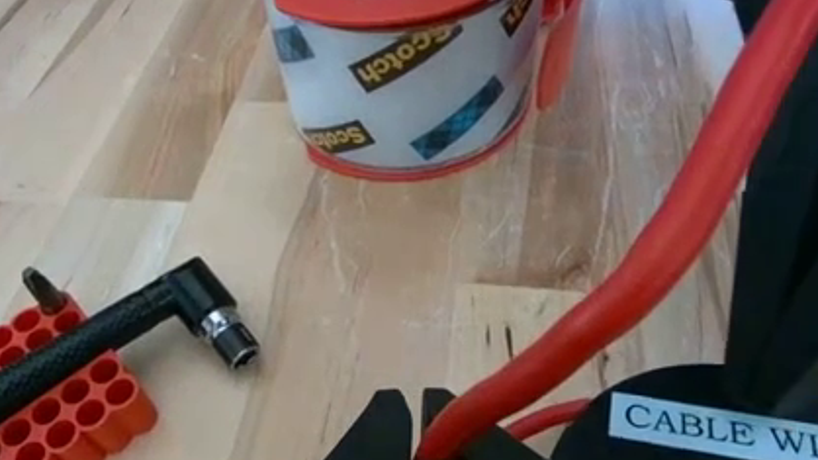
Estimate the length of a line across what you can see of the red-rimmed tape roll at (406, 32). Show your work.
Actual size ≈ 8.9 cm
Opposite edges: (282, 68), (568, 68)
Apparent size = 568 - 282 = 286 px
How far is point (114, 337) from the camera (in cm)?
16.0
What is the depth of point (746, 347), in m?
0.11
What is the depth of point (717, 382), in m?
0.12
